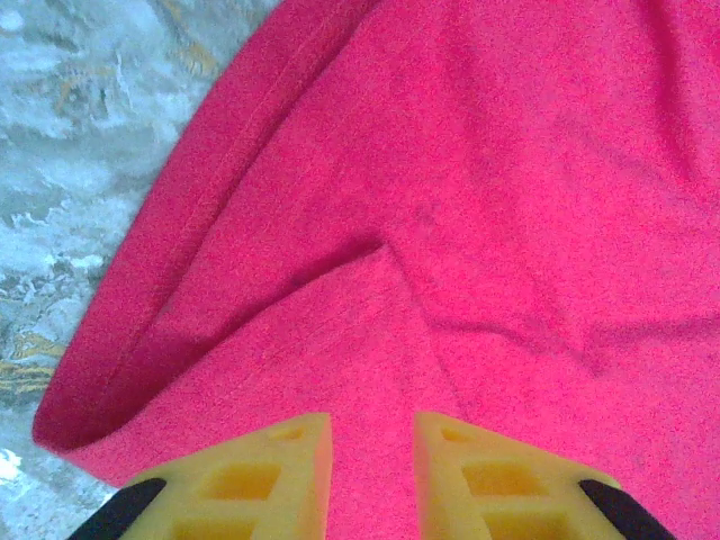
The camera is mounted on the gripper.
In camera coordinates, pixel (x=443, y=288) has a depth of 180mm.
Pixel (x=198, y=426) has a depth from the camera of 148mm.
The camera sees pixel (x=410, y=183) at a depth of 165mm.
